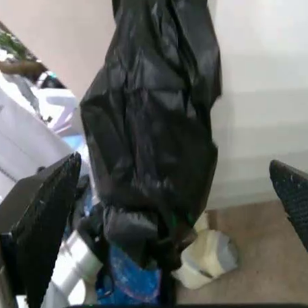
- If I'm looking through this camera, how far away is point (118,291)? (in mm) No need to be exact.
- ~653 mm
- Distance of point (124,267) from camera < 280 mm? Write 1 for yes and 0 for no.
- 0
- From where this photo was taken, how far away is point (161,287)? (in mm) No need to be exact.
- ~638 mm
- please estimate depth for point (57,154)
(in mm) No need to be exact.
- ~1276 mm
